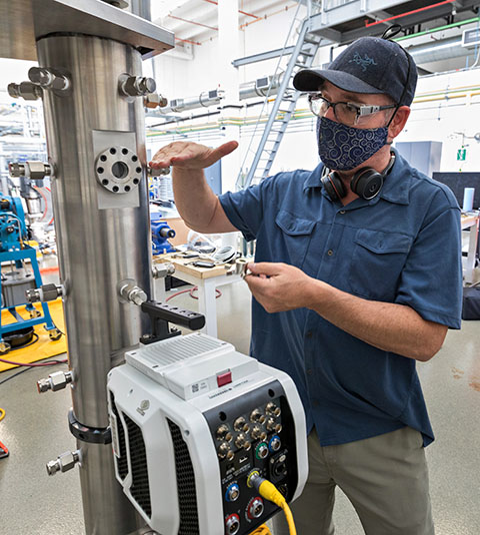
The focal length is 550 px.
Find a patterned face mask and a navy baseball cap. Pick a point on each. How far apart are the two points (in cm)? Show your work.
Patterned face mask: pixel (347, 144), depth: about 110.2 cm
Navy baseball cap: pixel (367, 71), depth: about 105.3 cm
Offset in the image plane: about 13.3 cm
Depth offset = 110.2 - 105.3 = 4.9 cm
Total distance = sqrt(offset in the image plane^2 + depth offset^2) = sqrt(13.3^2 + 4.9^2) = 14.2 cm
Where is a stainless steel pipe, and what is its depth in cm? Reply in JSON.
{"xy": [97, 242], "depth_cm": 92.8}
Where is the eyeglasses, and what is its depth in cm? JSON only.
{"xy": [344, 109], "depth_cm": 109.5}
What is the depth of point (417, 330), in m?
0.991
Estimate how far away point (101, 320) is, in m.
0.955
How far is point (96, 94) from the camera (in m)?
0.886
